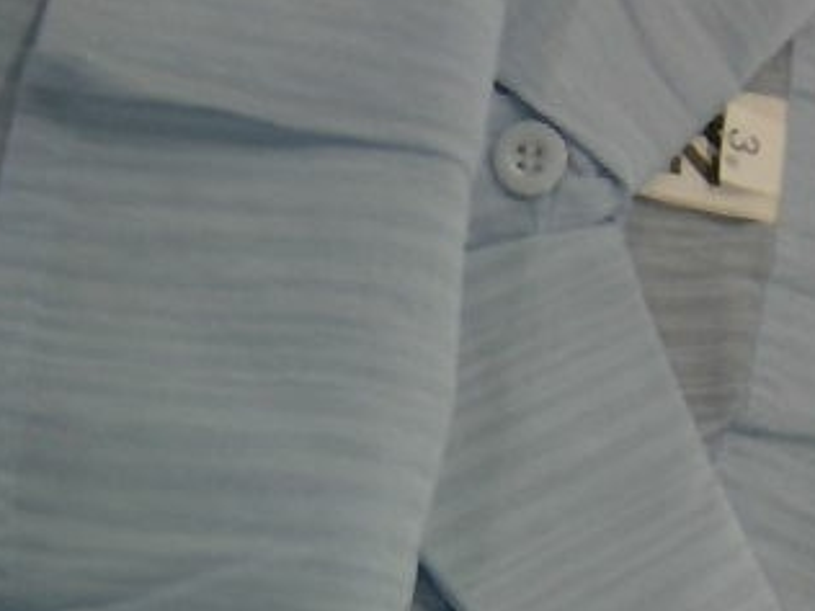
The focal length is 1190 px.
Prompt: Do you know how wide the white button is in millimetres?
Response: 12 millimetres

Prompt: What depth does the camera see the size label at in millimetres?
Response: 204 millimetres

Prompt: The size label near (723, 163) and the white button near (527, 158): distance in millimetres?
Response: 37 millimetres

